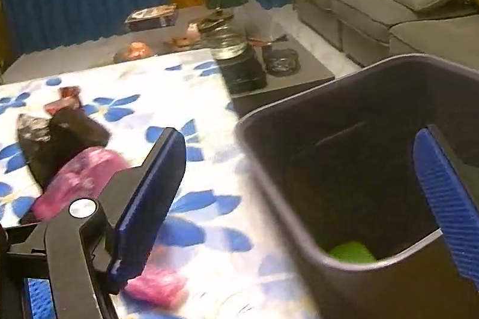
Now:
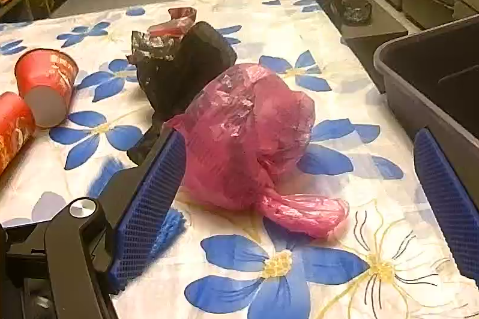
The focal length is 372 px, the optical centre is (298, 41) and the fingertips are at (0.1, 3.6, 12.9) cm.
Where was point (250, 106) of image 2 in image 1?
[91, 188]
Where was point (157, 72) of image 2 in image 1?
[37, 152]
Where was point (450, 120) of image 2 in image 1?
[279, 201]
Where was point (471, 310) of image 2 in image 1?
out of view
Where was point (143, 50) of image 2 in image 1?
[25, 132]
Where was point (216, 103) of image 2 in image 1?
[66, 185]
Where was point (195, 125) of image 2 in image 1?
[52, 204]
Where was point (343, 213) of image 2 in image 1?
[178, 285]
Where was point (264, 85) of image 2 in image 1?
[105, 168]
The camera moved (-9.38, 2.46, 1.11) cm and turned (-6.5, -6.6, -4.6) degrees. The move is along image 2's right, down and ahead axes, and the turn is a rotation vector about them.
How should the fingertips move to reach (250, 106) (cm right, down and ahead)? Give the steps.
In image 1: (91, 188)
Lens distortion: too large to triangulate
Depth ≈ 22.5 cm
Right of the camera = (x - centre x) * depth / focal length = (250 - 298) * 22.5 / 372 = -2.9 cm
Down from the camera = (y - centre y) * depth / focal length = (106 - 41) * 22.5 / 372 = 3.9 cm
Offset = (right, down, depth) - fingertips = (-2.9, 3.9, 22.5) - (0.1, 3.6, 12.9) = (-3.0, 0.3, 9.6) cm
Between the fingers? no
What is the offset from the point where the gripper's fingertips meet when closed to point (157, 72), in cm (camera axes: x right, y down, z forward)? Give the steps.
In image 1: (37, 152)
Lens distortion: too large to triangulate
Depth ≈ 27.5 cm
Right of the camera ≈ -11.0 cm
Down from the camera ≈ 2.5 cm
Offset = (right, down, depth) - fingertips = (-11.0, 2.5, 27.5) - (0.1, 3.6, 12.9) = (-11.1, -1.1, 14.6) cm
Between the fingers? no
